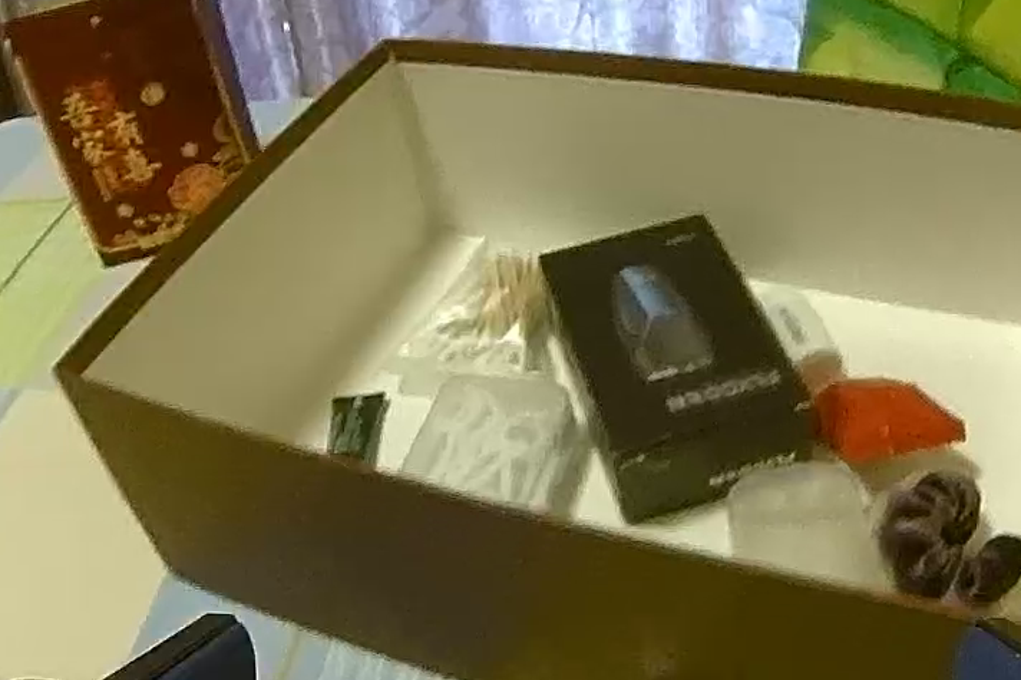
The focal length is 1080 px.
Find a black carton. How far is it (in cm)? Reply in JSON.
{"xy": [683, 369], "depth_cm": 41.5}
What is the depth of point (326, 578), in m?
0.352
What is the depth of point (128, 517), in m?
0.444
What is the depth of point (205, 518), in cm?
35.9
